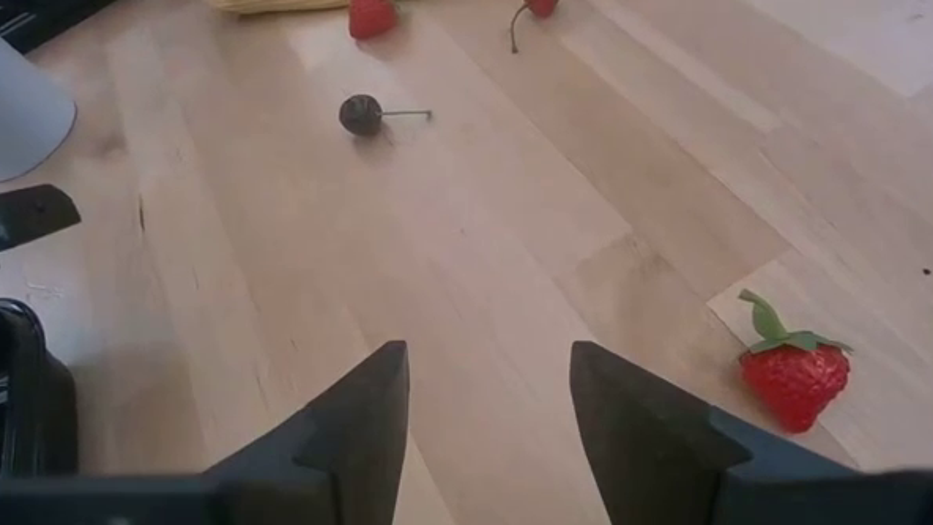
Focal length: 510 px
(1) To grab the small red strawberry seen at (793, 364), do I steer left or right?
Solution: right
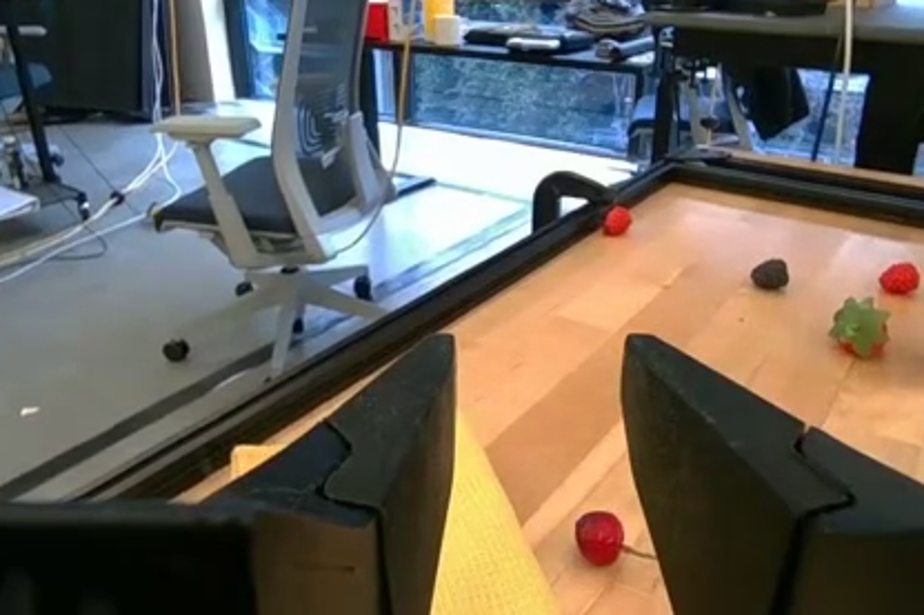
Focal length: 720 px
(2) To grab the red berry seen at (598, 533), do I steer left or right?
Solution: right
